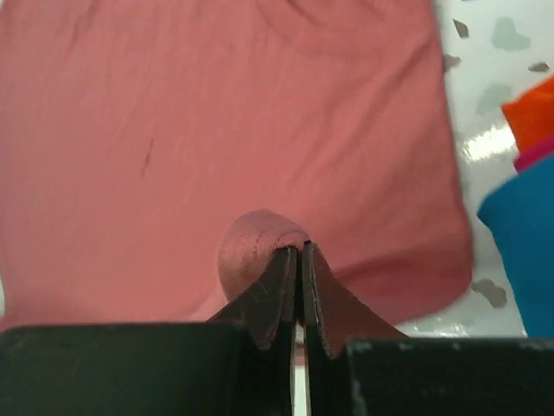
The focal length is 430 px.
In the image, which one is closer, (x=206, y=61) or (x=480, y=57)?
(x=480, y=57)

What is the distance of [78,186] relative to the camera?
0.483 m

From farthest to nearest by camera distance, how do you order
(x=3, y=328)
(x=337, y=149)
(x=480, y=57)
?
(x=3, y=328), (x=337, y=149), (x=480, y=57)

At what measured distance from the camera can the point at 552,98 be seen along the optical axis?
0.176m

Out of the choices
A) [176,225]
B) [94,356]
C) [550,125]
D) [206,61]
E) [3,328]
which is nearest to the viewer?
[94,356]

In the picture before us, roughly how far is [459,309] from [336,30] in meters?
0.188

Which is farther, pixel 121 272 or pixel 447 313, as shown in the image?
pixel 121 272

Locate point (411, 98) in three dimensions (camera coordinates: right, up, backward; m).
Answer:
(0.079, 0.064, -0.243)

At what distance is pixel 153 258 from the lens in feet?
1.319

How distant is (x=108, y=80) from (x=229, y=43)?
0.562ft

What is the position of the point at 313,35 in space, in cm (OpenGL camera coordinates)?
(2.4, 11.7, -28.3)

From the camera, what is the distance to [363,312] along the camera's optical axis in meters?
0.086

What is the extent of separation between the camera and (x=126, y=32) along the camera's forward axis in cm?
41.3

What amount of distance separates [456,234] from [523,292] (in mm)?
67

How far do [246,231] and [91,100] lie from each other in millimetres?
382

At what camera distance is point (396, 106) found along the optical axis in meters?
0.249

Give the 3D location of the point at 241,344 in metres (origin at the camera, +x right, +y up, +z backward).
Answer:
(-0.003, -0.012, -0.039)

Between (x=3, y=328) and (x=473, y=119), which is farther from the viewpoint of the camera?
(x=3, y=328)

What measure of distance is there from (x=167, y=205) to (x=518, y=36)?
297mm

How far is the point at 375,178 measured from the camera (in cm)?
26.0

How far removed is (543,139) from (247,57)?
0.217 metres

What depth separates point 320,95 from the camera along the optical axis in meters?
0.282

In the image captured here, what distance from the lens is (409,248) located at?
24.6 cm
